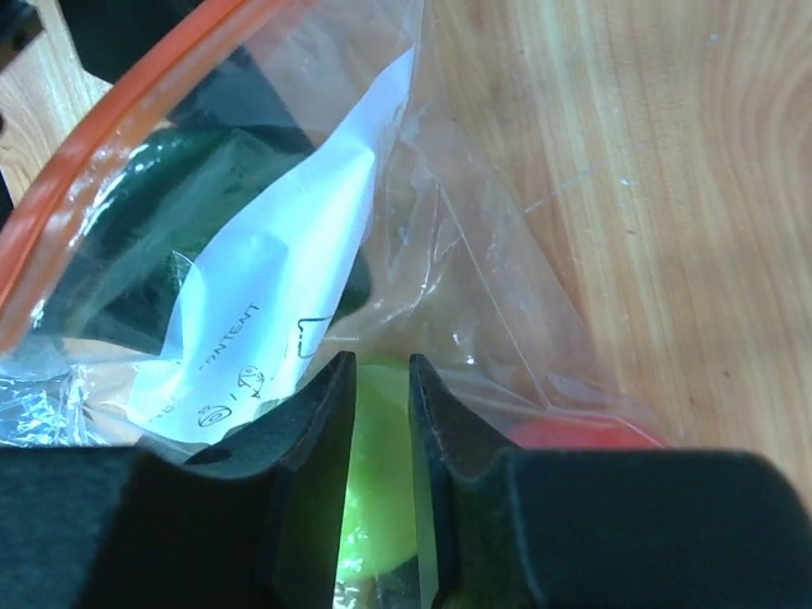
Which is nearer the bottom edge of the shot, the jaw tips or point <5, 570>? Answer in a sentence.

Point <5, 570> is closer to the bottom edge than the jaw tips.

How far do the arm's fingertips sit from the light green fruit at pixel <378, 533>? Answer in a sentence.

The distance separating the light green fruit at pixel <378, 533> from the fingertips is 55 mm.

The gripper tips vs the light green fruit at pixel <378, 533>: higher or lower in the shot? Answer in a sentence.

In the shot, the gripper tips appear higher than the light green fruit at pixel <378, 533>.

